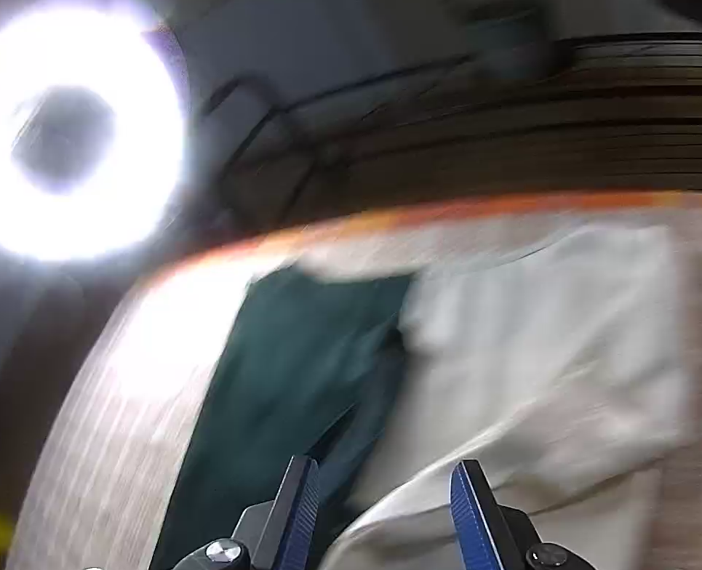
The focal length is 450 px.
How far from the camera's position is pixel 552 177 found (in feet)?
2.577

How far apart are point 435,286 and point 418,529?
158mm

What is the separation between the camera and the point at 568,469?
0.535 feet

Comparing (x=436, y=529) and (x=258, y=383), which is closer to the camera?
(x=436, y=529)

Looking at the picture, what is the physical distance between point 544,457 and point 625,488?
0.135 feet

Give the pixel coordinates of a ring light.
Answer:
(65, 126)

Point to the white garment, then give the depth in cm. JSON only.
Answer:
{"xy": [541, 355], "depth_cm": 21.5}

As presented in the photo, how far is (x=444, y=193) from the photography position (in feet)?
2.919

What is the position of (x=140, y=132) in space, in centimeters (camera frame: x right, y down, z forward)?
(-23.1, -17.3, 43.6)

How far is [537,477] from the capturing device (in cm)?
16.8

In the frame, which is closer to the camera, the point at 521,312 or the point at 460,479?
the point at 460,479

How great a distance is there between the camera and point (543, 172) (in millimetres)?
805

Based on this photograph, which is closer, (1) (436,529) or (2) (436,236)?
(1) (436,529)

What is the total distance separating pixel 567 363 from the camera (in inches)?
8.07

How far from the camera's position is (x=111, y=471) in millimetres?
333

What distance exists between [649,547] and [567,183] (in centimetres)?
74.5

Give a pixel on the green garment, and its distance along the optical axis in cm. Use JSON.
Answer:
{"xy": [286, 370], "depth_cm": 30.1}

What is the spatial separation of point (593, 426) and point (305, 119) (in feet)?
3.035

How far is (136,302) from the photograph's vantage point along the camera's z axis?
0.535m

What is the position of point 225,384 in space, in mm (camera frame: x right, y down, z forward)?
(-94, 73, 321)
